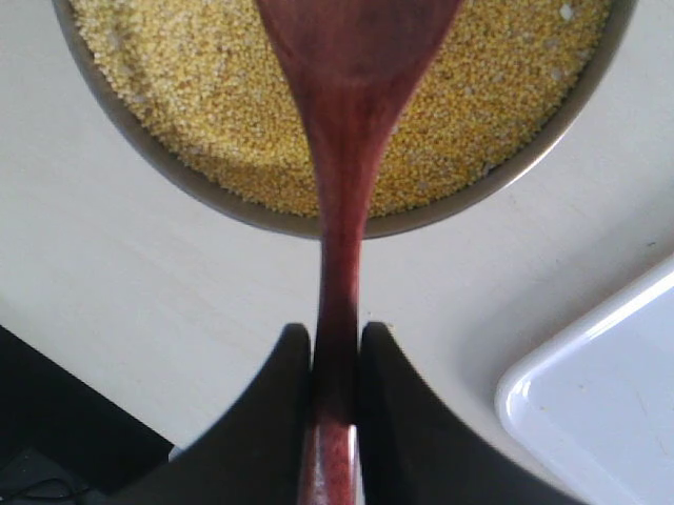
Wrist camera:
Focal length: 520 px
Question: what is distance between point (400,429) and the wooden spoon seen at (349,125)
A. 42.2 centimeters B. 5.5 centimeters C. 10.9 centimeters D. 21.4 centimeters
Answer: B

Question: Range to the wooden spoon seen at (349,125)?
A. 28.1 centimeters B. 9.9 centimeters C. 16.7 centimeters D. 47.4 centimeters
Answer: B

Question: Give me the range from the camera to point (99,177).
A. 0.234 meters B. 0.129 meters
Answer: A

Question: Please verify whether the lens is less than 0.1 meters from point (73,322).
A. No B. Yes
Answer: A

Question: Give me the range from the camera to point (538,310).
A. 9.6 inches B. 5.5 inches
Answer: A

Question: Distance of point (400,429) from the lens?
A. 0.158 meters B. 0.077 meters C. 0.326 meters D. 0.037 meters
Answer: B

